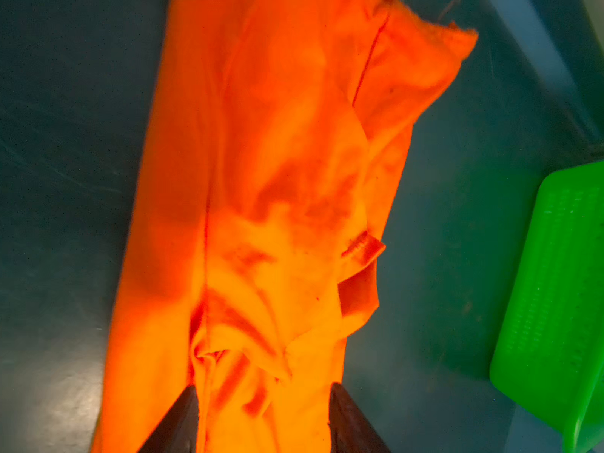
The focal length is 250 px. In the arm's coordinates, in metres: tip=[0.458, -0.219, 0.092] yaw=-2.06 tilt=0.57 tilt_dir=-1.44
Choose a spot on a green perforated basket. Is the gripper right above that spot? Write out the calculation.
Green perforated basket: pixel (561, 361)
Going straight down, the gripper lands at: (215, 311)
Gap right in the picture ≈ 0.399 m
Gap up in the picture ≈ -0.121 m
Picture right, in the arm's axes = (cos(yaw), sin(yaw)) = (cos(-2.06), sin(-2.06)) = (-0.470, -0.883)
Picture up, in the arm's axes = (-sin(yaw), cos(yaw)) = (0.883, -0.470)
Move = gap right · picture right + gap up · picture up = 0.399 · (-0.470, -0.883) + (-0.121) · (0.883, -0.470) = (-0.294, -0.295) m
New position = tip + move = (0.458, -0.219) + (-0.294, -0.295) = (0.164, -0.514) m
Length of the move = √((-0.294)² + (-0.295)²) = 0.416 m
Lined up (within 0.02 m)? 0.416 ≥ 0.02, so no
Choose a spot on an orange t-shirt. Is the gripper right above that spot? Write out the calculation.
Orange t-shirt: pixel (296, 88)
Going straight down, the gripper lands at: (215, 311)
Gap right in the picture ≈ 0.045 m
Gap up in the picture ≈ 0.116 m
Picture right, in the arm's axes = (cos(yaw), sin(yaw)) = (cos(-2.06), sin(-2.06)) = (-0.470, -0.883)
Picture up, in the arm's axes = (-sin(yaw), cos(yaw)) = (0.883, -0.470)
Move = gap right · picture right + gap up · picture up = 0.045 · (-0.470, -0.883) + 0.116 · (0.883, -0.470) = (0.081, -0.094) m
New position = tip + move = (0.458, -0.219) + (0.081, -0.094) = (0.539, -0.313) m
Length of the move = √(0.081² + (-0.094)²) = 0.124 m
Lined up (within 0.02 m)? 0.124 ≥ 0.02, so no
